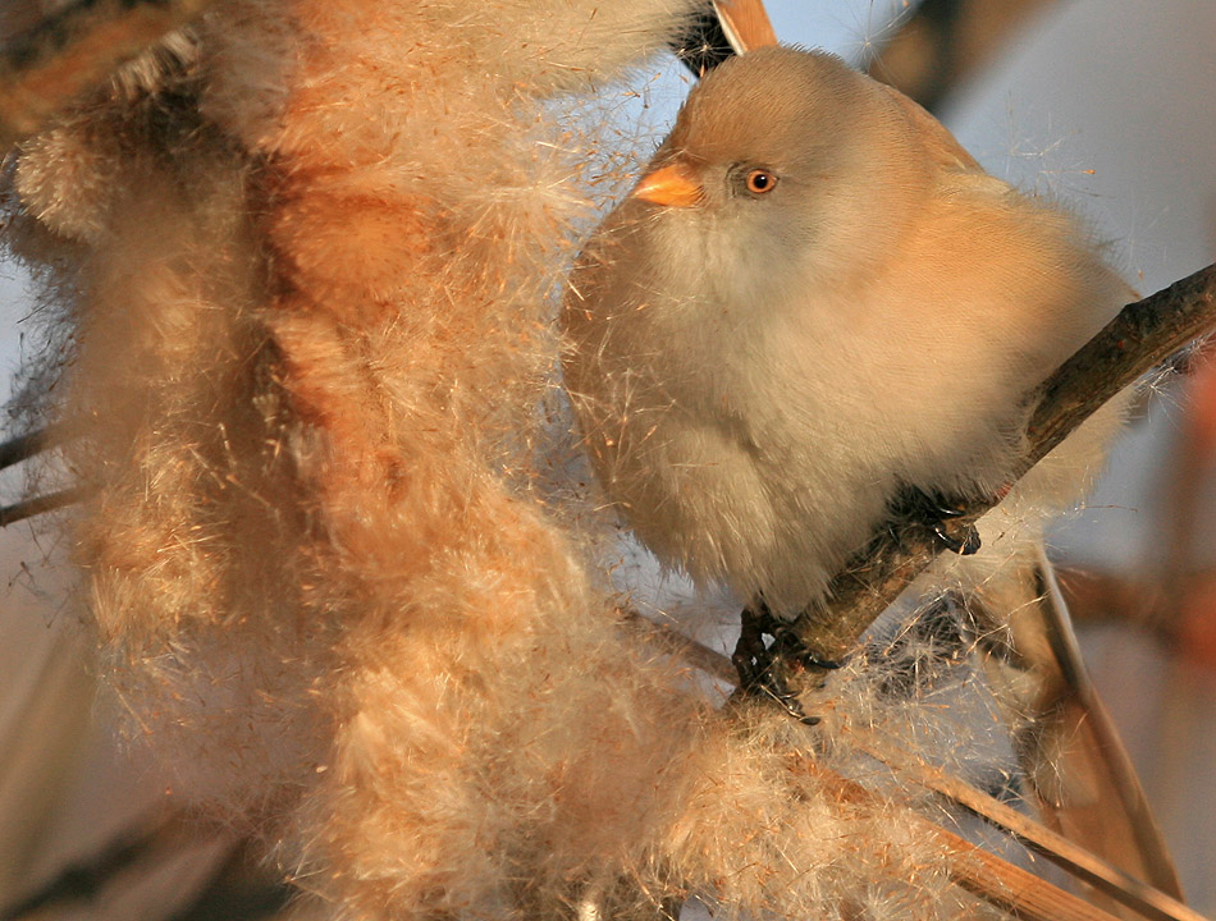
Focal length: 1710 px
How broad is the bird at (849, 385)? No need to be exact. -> Best guess: 3 inches.
